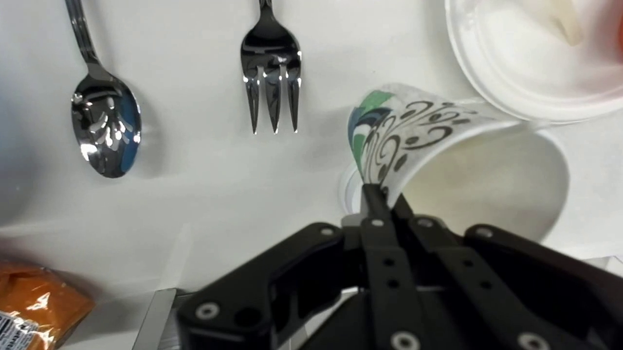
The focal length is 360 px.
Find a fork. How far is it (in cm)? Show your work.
Location: (271, 50)
Edge pixels: (242, 67), (300, 66)
Size in the image = √((300 − 242)² + (67 − 66)²) = 58 px
Physical size ≈ 4.1 cm
Distance = focal length × physical size ÷ size in the image = 360 × 4.1 ÷ 58 = 25.4 cm
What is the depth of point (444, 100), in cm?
17.9
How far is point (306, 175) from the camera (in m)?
0.308
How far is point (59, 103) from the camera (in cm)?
26.3
